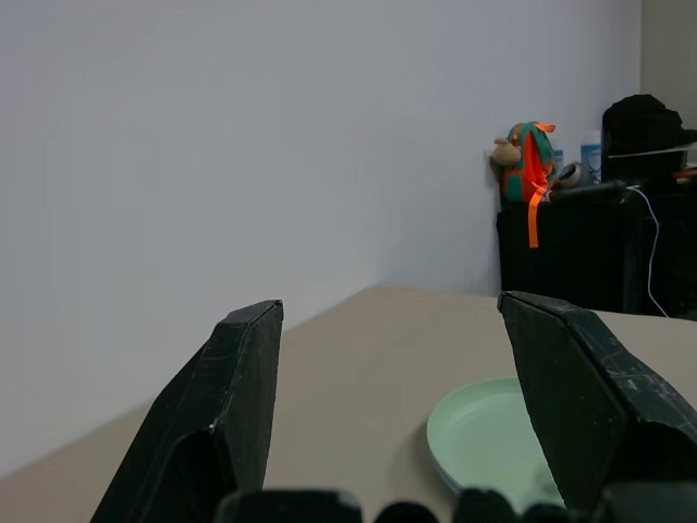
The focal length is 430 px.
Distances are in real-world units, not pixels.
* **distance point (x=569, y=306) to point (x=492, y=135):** 117.8 cm
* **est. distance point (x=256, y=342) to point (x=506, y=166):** 126.8 cm
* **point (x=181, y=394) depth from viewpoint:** 6.6 cm
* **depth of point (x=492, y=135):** 115.2 cm
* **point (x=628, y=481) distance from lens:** 6.4 cm
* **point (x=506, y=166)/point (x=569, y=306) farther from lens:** point (x=506, y=166)
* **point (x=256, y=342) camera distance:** 7.9 cm
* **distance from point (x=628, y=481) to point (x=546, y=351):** 2.5 cm
